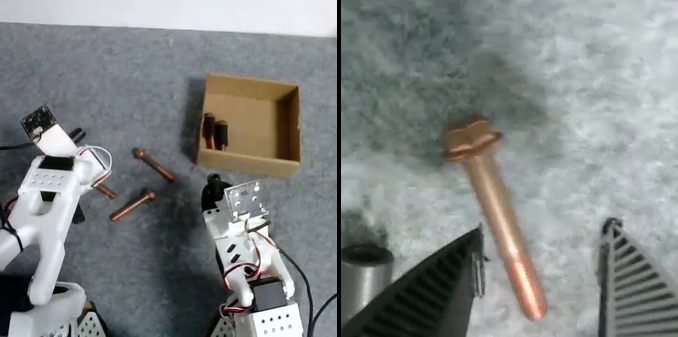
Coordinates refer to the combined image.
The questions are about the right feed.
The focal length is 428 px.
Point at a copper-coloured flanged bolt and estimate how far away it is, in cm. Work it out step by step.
Pixel: (495, 212)
Edges: (467, 123), (515, 296)
Size in the image = sqrt((515 - 467)^2 + (296 - 123)^2) = 180 px
Physical size: about 6.4 cm
Depth = focal length * physical size / size in the image = 428 * 6.4 / 180 = 15.2 cm
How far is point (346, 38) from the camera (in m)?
0.133
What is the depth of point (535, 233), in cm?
15.4
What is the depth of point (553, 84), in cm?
14.8
